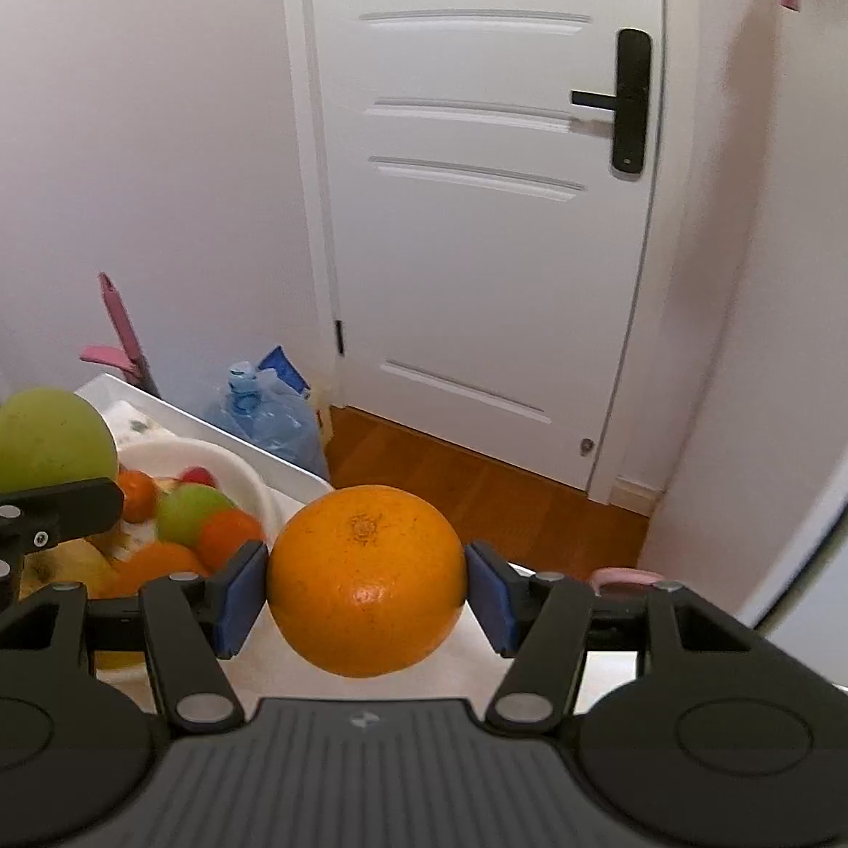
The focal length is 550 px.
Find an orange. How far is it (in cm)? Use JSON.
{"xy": [364, 577], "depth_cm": 11.6}
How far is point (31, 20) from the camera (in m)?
0.553
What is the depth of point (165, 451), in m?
0.389
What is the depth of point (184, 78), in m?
0.856
